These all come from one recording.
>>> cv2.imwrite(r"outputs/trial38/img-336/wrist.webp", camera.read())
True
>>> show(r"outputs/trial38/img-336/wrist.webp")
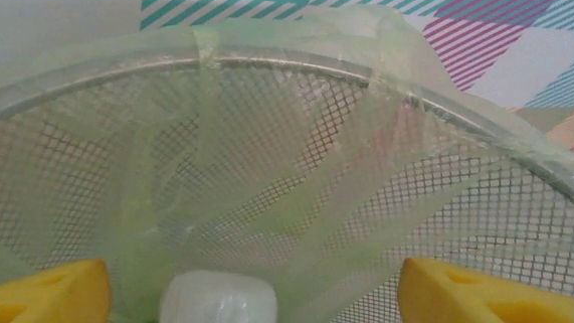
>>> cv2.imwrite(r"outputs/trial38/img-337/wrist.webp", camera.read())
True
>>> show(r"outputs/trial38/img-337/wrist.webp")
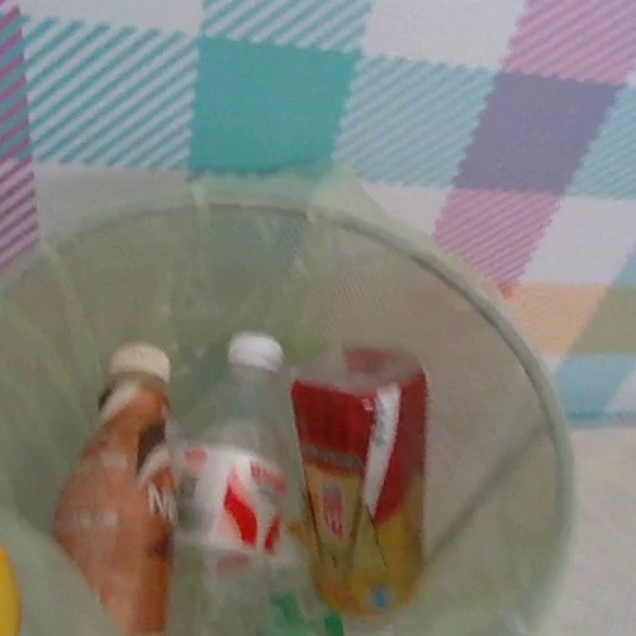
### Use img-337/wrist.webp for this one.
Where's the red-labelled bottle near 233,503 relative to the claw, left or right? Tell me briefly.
Relative to the gripper, the red-labelled bottle near 233,503 is on the left.

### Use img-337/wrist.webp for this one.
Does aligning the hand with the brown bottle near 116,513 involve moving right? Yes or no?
no

